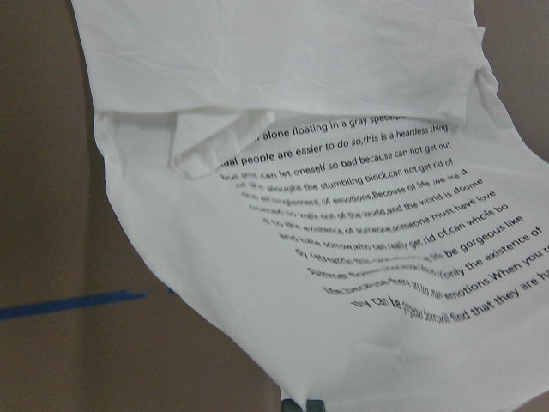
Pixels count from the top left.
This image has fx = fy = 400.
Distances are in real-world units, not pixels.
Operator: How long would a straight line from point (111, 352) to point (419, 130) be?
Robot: About 38.2 cm.
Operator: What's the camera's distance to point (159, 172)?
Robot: About 35.9 cm.
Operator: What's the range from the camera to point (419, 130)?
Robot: About 42.5 cm.
